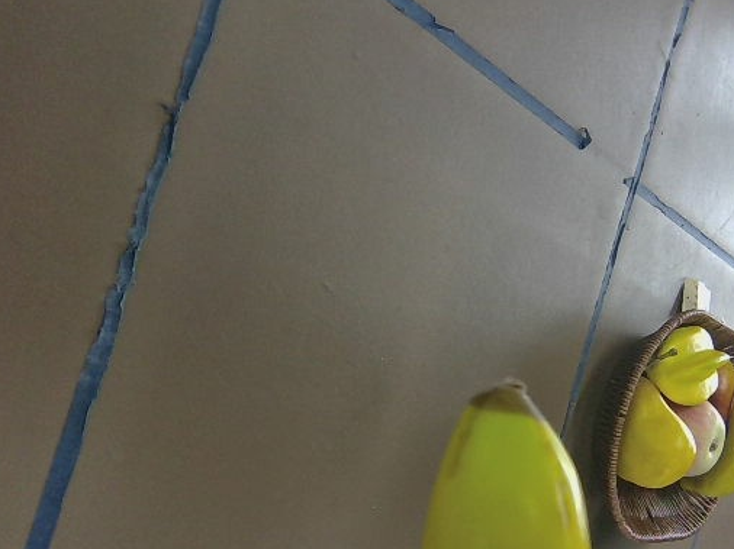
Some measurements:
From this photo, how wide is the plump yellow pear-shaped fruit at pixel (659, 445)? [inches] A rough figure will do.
3in
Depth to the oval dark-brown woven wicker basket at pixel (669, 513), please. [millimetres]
684mm
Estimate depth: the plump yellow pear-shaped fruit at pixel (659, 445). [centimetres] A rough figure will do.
57cm
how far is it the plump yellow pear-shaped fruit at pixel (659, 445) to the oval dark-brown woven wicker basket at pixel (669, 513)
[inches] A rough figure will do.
6in
